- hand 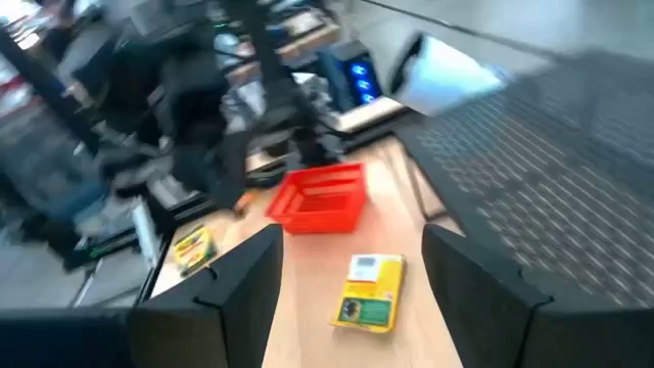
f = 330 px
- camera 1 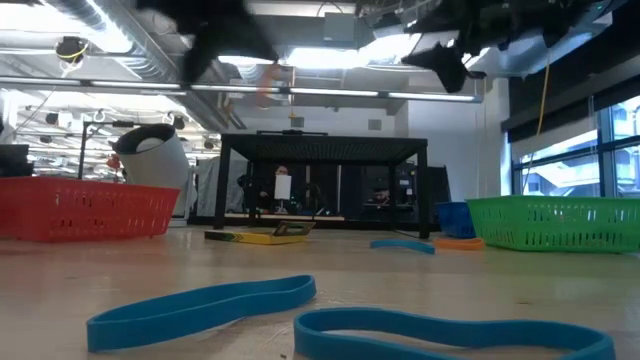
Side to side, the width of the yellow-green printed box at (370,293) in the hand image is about 2.8 inches.
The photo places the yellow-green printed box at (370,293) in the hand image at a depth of 15.7 inches.
